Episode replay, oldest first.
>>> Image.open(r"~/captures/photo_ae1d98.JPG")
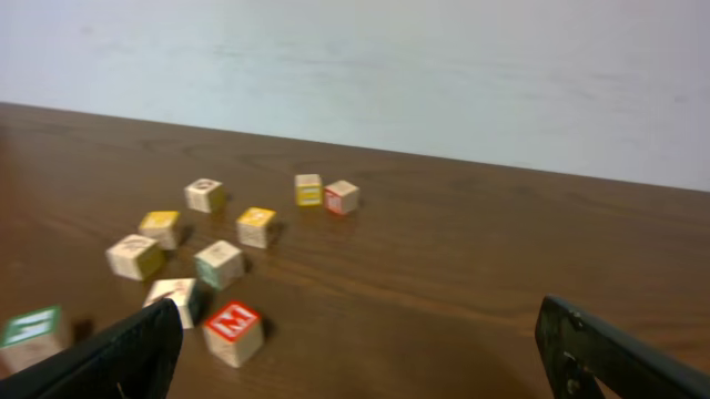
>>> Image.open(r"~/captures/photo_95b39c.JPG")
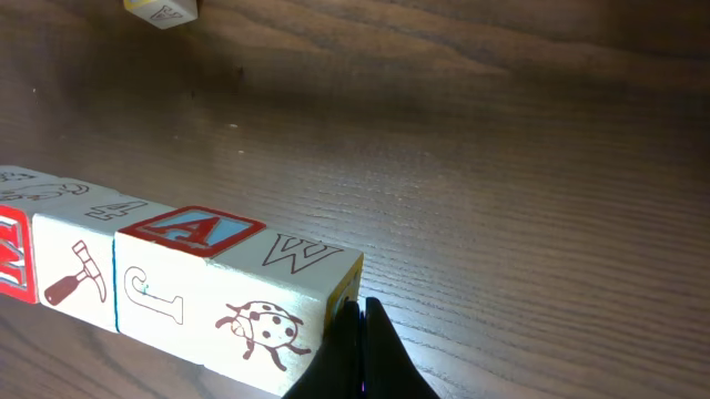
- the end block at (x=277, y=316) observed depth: 8.3 centimeters
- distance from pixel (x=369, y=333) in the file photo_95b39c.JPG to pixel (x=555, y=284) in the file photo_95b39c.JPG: 16.1 centimeters
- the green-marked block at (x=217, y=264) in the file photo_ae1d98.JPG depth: 31.8 centimeters
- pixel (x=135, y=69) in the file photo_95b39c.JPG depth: 24.8 centimeters
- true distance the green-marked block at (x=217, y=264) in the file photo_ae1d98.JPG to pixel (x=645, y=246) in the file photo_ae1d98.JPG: 46.4 centimeters
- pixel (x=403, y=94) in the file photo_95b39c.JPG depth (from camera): 20.7 centimeters
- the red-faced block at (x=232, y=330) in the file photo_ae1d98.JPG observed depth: 26.0 centimeters
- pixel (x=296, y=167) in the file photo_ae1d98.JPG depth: 55.2 centimeters
